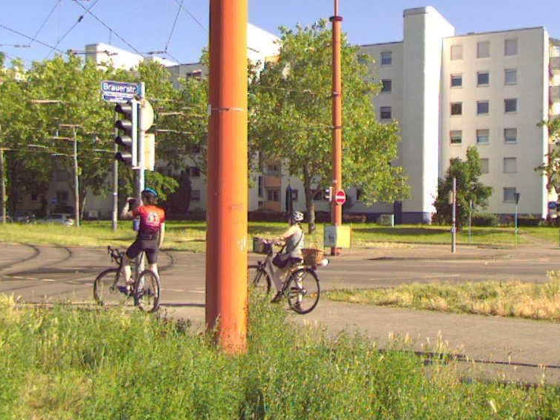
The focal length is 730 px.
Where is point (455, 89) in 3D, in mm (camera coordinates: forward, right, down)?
(73371, 17614, -11655)

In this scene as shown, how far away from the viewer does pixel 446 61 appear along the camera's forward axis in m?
73.8

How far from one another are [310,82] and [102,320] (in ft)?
155

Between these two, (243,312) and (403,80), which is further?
(403,80)

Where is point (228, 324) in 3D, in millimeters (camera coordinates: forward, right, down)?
(7492, -536, 1135)

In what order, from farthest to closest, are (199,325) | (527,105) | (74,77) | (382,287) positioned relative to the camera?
(527,105)
(74,77)
(382,287)
(199,325)

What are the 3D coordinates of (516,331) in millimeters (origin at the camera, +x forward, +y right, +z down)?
(9439, 3040, 1512)

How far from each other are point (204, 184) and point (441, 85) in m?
69.6

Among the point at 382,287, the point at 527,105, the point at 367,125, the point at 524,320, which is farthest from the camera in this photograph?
the point at 527,105

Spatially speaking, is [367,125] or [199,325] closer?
[199,325]

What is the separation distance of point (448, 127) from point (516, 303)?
64.0 meters

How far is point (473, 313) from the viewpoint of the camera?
11283 millimetres

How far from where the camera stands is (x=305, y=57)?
57105 mm

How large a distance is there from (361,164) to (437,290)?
134ft

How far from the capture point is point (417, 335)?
9.20 meters

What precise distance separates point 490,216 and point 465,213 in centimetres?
219

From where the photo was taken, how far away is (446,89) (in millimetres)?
73741

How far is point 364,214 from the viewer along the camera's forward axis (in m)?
73.6

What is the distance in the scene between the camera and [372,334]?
923cm

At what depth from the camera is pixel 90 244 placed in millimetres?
33956

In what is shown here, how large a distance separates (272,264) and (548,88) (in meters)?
67.1

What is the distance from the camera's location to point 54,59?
204 ft

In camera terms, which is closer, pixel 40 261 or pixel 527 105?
pixel 40 261
